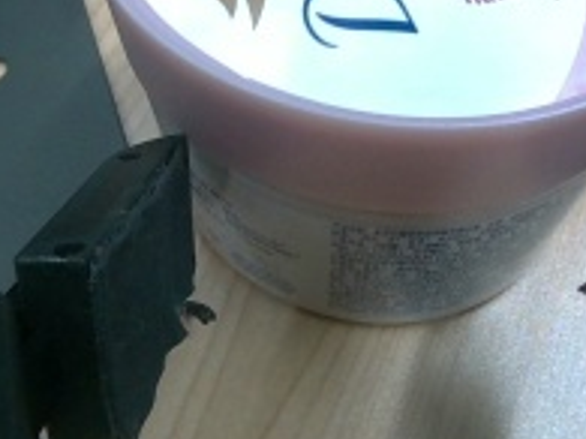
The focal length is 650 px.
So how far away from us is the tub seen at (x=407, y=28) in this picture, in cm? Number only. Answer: 7.2
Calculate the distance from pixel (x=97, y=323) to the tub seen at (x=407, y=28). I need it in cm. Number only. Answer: 4.6
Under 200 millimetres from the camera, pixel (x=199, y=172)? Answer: yes
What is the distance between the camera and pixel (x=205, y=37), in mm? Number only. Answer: 73
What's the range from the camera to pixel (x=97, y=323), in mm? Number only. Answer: 68
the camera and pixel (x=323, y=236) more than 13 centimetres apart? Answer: no
